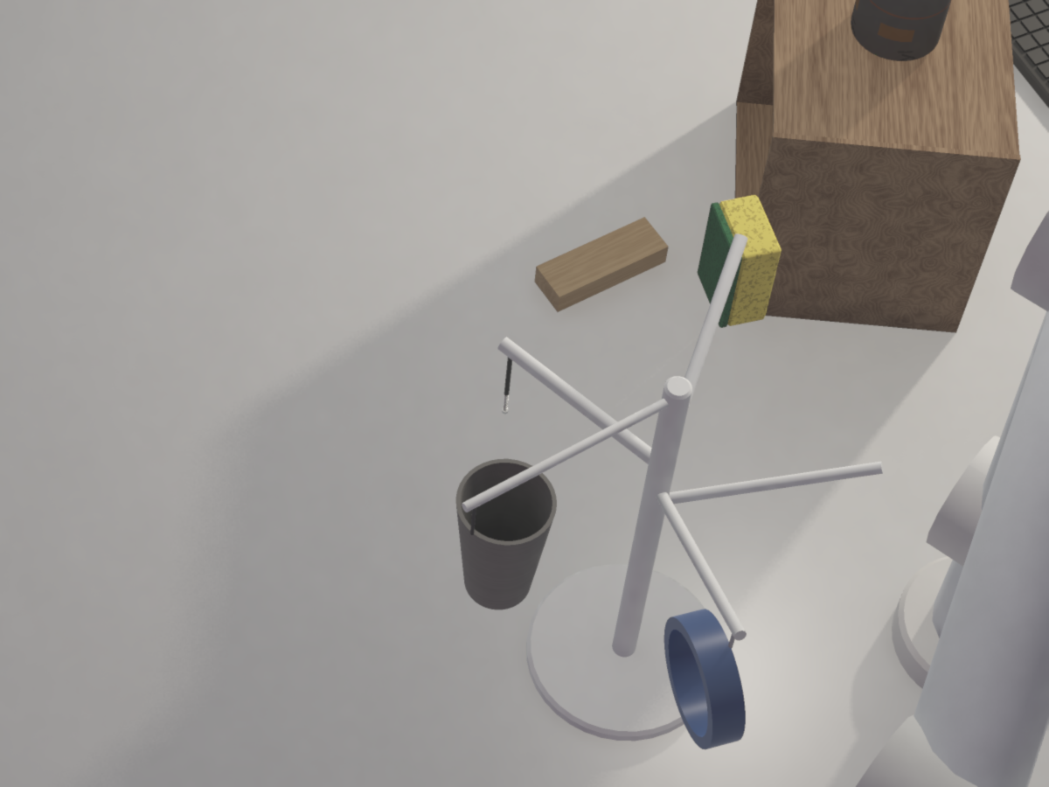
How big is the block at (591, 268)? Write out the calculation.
True size ~ 12.2 cm
Endpoints: (542, 291), (660, 236)
Apparent size = sqrt((660 - 542)**2 + (291 - 236)**2) = 130 px
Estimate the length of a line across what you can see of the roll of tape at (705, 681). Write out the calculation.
True size ~ 9.2 cm
Endpoints: (688, 613), (721, 745)
Apparent size = sqrt((721 - 688)**2 + (745 - 613)**2) = 136 px
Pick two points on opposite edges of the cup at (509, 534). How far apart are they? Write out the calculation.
True size ~ 6.0 cm
Endpoints: (459, 534), (547, 534)
Apparent size = 547 - 459 = 88 px
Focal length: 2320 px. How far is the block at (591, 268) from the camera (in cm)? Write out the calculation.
Distance = focal length * true size / apparent size = 2320 * 12.2 / 130 = 217.7 cm
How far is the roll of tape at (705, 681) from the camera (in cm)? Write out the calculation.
Distance = focal length * true size / apparent size = 2320 * 9.2 / 136 = 156.9 cm
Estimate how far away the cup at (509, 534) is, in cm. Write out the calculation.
Distance = focal length * true size / apparent size = 2320 * 6.0 / 88 = 158.2 cm
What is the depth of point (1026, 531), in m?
1.367
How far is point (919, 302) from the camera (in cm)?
205.3
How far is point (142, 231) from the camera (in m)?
2.093
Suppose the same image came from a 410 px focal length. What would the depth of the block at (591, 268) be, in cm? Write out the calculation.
Distance = focal length * true size / apparent size = 410 * 12.2 / 130 = 38.5 cm
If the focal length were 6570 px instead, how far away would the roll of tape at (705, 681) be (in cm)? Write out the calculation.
Distance = focal length * true size / apparent size = 6570 * 9.2 / 136 = 444.4 cm
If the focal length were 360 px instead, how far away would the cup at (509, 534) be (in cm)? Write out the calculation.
Distance = focal length * true size / apparent size = 360 * 6.0 / 88 = 24.5 cm
